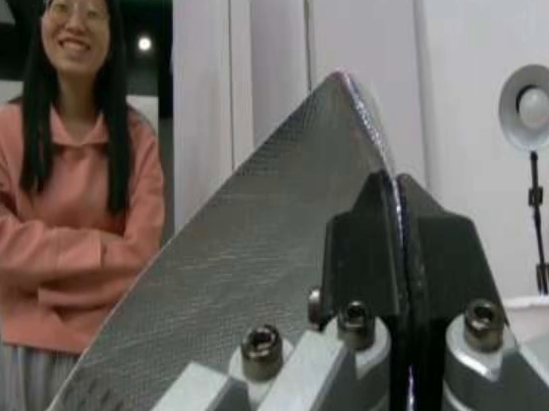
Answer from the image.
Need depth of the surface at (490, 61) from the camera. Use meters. Somewhere near 1.339m.
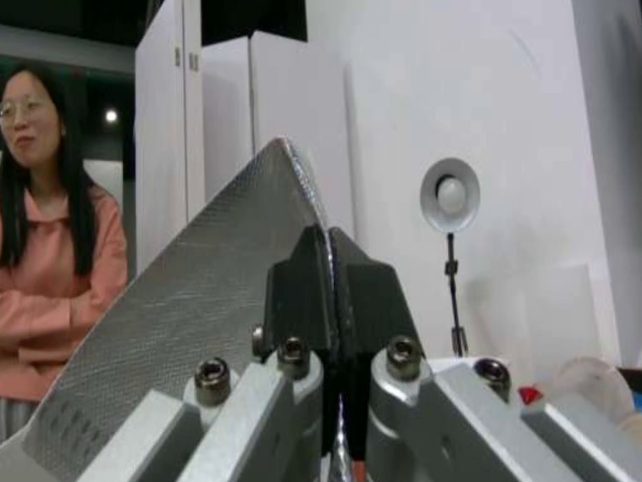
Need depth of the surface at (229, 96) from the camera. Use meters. Somewhere near 1.545m.
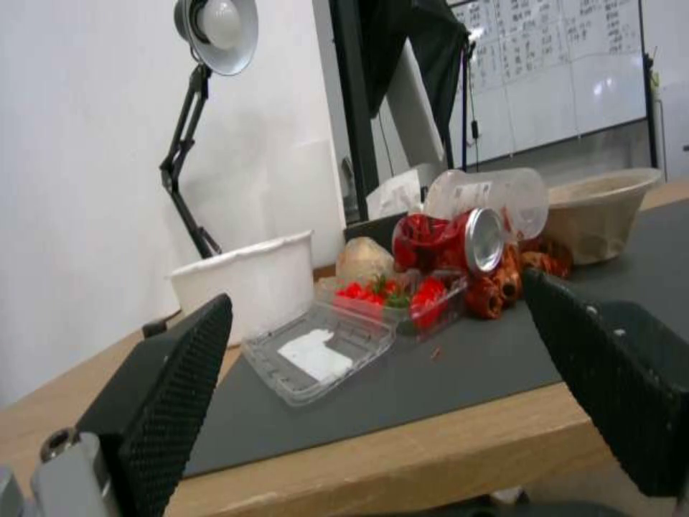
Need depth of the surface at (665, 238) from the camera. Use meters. Somewhere near 0.457m.
